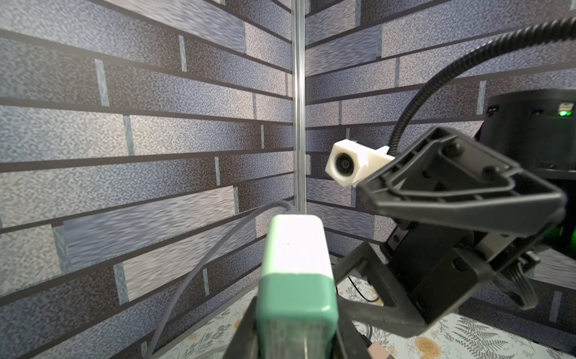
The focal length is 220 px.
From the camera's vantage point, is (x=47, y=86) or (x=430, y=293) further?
(x=47, y=86)

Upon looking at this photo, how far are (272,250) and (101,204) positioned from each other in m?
0.456

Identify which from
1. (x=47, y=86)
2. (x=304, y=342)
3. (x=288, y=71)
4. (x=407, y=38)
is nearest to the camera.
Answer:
(x=304, y=342)

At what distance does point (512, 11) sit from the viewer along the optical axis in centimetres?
44.3

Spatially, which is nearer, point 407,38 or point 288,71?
point 407,38

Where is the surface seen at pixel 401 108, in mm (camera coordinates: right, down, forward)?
(316, -185, 598)

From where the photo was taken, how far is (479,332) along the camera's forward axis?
0.466 metres

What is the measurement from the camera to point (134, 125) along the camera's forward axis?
0.429 m

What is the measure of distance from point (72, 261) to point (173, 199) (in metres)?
0.185

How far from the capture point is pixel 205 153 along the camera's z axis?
0.552 meters

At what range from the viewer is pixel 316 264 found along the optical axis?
7.7 cm

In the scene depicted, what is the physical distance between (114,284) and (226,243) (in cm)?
25.3

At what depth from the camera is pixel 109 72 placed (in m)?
0.395

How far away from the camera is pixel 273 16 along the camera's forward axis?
2.286 ft

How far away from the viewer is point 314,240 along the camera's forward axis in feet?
0.280

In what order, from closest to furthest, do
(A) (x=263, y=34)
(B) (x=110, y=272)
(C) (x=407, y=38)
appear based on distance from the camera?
(B) (x=110, y=272) < (C) (x=407, y=38) < (A) (x=263, y=34)

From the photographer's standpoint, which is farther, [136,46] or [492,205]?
[136,46]

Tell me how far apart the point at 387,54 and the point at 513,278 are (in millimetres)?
633

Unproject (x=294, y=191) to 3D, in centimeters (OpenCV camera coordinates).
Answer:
(2.9, 4.5, 84.6)

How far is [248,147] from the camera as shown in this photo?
0.658 m

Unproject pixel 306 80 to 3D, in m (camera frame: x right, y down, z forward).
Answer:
(0.069, -0.334, 0.781)

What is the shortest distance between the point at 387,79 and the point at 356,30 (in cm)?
17.2

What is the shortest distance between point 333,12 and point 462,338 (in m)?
0.880
